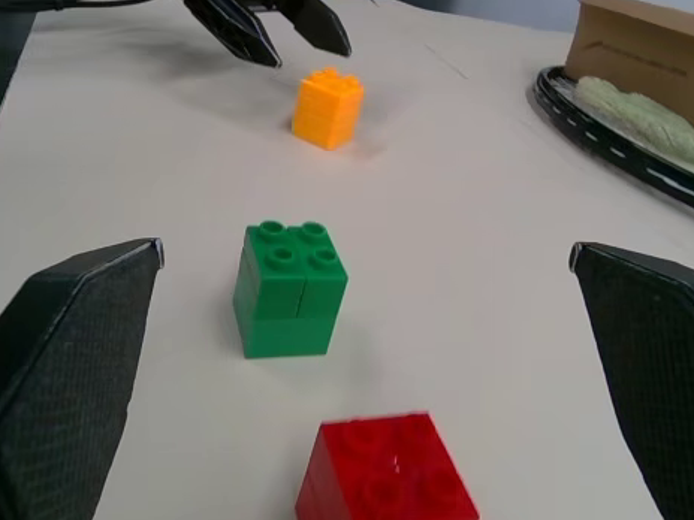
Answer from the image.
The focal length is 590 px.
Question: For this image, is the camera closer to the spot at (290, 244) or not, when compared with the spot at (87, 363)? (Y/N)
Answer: N

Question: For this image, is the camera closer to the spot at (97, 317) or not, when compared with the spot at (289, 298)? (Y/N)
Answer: Y

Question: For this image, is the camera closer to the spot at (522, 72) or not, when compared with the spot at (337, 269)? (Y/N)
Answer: N

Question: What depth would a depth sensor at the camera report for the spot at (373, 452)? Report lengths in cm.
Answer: 14.3 cm

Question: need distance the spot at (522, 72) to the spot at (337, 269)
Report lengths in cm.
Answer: 52.4 cm

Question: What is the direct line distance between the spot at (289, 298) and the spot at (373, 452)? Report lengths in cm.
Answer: 6.8 cm

